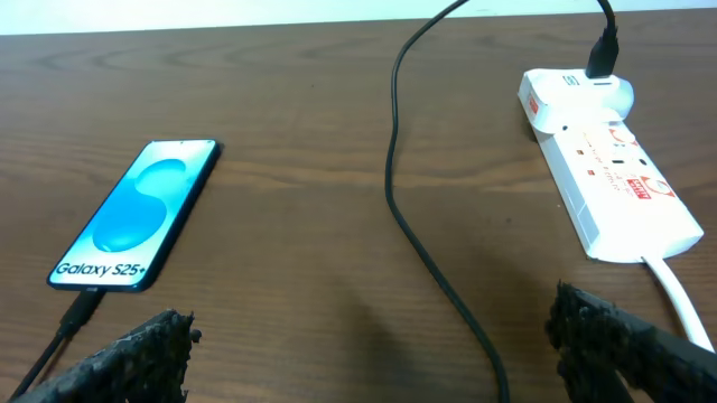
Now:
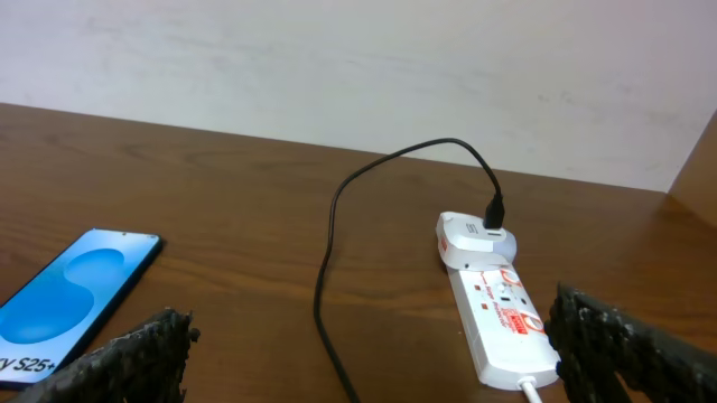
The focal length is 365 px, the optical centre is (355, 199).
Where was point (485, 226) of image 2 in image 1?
[589, 76]
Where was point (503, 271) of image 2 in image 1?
[613, 130]
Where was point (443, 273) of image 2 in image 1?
[531, 142]
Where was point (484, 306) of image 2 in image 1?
[590, 172]
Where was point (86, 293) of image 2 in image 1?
[159, 203]
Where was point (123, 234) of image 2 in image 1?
[181, 143]
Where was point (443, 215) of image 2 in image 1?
[527, 74]
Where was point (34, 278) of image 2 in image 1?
[110, 193]
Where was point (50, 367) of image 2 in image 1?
[141, 271]
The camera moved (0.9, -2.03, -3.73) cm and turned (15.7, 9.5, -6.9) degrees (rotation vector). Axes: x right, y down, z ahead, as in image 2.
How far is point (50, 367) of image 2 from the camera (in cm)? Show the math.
Match in image 1: (141, 271)
Lens distortion: small
With the camera's turn undone = (141, 271) rotated by (-15.7, -9.5, 6.9) degrees = (7, 364)
Parallax in x = 7 - 50 = -43 px
Pixels from centre = 7 - 355 = -348 px
Depth = (focal length * move right - pixels from centre * move ahead) / parallax = (365 * 0.9 - (-348) * (-3.73)) / (-43) = (328.5 - 1298.04) / (-43) = -969.54 / (-43) = 22.5 cm
